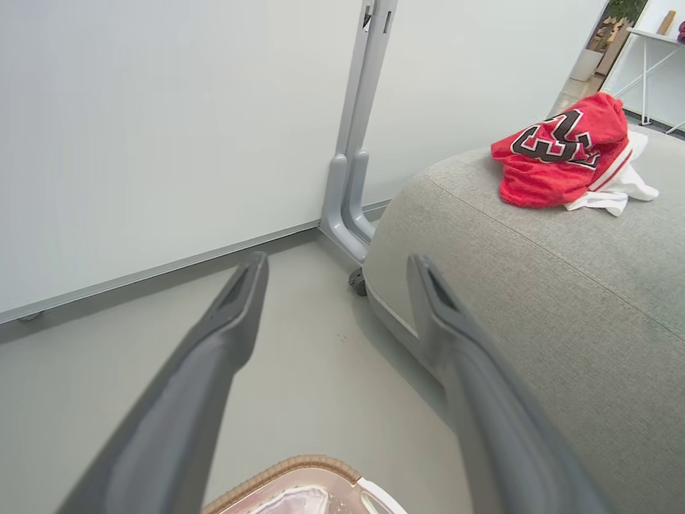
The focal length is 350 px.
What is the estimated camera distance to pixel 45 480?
39.1cm

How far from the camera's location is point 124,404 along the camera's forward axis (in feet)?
1.565

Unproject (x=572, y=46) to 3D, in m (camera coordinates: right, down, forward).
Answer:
(0.763, -0.696, 1.127)

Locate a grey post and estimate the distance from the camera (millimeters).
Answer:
[355,179], 794 millimeters

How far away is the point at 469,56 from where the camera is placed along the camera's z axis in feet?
2.676

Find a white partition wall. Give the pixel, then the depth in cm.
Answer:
(85, 143), 41.5 cm

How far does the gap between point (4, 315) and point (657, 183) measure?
1.013 metres

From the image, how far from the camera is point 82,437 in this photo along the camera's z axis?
43.4cm

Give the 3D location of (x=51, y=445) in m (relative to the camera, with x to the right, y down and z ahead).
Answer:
(-0.372, 0.242, 0.418)

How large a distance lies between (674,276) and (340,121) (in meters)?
0.551

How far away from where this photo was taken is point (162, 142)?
1.569 ft

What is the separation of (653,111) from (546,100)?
2.947m

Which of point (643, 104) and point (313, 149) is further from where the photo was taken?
point (643, 104)

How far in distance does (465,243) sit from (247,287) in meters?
0.404

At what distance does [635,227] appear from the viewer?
422 mm

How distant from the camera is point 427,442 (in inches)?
21.14

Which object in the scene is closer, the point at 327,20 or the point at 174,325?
the point at 327,20

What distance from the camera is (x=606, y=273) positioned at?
377mm

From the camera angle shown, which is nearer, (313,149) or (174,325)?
(174,325)
